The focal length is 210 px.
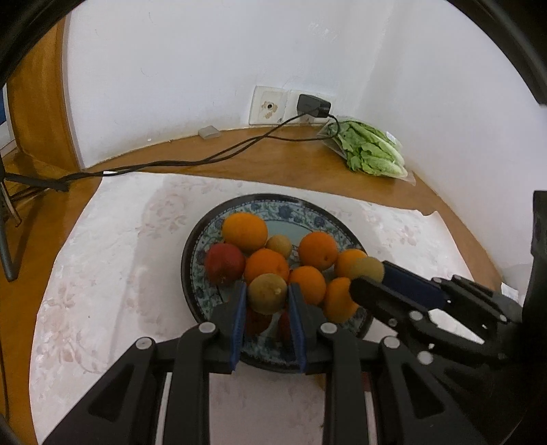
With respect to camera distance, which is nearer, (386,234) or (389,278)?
(389,278)

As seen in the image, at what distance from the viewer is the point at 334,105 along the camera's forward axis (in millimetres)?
490

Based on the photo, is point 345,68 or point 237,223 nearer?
point 237,223

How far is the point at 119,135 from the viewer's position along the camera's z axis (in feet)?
0.812

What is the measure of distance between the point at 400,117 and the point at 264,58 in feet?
1.444

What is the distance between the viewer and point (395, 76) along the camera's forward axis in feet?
1.305

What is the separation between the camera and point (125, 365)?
5.1 centimetres

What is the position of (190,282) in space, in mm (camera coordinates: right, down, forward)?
(-56, 36, 147)

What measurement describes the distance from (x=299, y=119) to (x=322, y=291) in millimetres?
444

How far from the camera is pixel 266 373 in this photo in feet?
0.423

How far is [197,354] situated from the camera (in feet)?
0.204

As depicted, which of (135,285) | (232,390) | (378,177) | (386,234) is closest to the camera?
(232,390)

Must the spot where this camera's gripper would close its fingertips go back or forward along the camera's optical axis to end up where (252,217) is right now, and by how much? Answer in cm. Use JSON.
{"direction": "forward", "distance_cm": 4.6}

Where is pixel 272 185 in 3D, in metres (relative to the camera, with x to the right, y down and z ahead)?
(0.010, -0.067, 0.282)

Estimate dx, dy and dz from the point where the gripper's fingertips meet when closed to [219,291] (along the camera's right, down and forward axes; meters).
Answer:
(-0.036, 0.010, 0.028)

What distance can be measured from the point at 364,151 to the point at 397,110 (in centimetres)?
29.0

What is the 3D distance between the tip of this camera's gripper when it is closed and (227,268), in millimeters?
34

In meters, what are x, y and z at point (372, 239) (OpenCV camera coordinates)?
(0.139, 0.006, 0.247)

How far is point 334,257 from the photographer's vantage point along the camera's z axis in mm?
176

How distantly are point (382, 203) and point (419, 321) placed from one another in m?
0.293

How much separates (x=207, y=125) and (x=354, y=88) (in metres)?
0.460

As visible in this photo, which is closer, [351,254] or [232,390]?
[232,390]

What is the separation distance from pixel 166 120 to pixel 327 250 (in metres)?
0.320

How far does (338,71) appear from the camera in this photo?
0.398 metres

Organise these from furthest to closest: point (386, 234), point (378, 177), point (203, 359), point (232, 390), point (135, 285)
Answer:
point (378, 177) > point (386, 234) > point (135, 285) > point (232, 390) > point (203, 359)

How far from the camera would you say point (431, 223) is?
0.310 metres

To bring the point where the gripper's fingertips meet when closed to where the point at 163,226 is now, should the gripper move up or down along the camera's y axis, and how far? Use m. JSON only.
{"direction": "up", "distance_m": 0.043}
